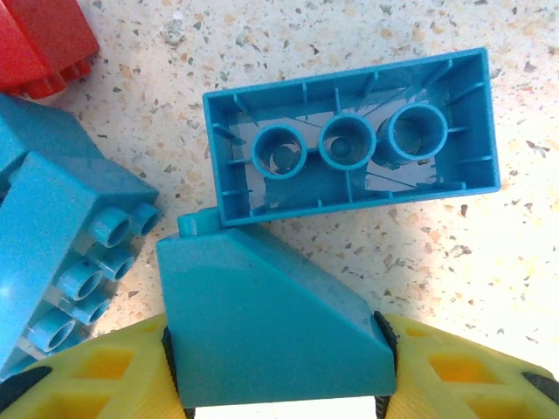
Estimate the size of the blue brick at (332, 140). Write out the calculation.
Physical span ≈ 6.7 cm
Edge pixels: (211, 156), (492, 119)
Span in pixels = √((492 − 211)² + (156 − 119)²) = 283 px
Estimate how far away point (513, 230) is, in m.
0.097
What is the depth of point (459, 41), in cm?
9.5
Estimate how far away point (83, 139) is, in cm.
10.1
